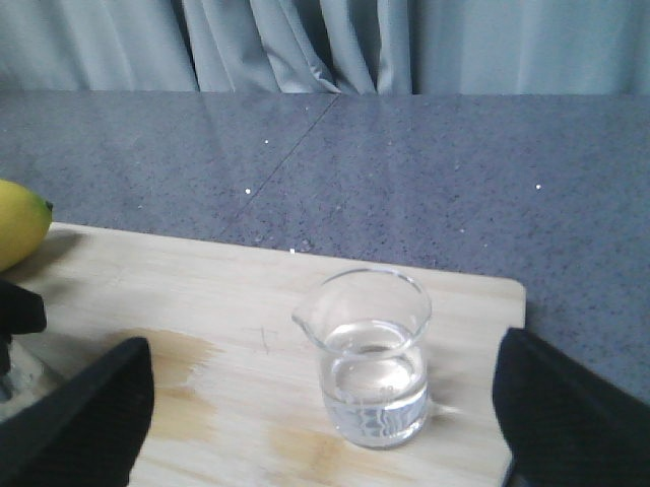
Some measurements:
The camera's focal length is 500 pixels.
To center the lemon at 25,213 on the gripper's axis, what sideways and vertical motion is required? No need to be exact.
Left by 0.19m / down by 0.03m.
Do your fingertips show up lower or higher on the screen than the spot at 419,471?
Higher.
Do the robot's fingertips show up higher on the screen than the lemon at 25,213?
No.
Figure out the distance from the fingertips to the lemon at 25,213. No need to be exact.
About 0.29m.
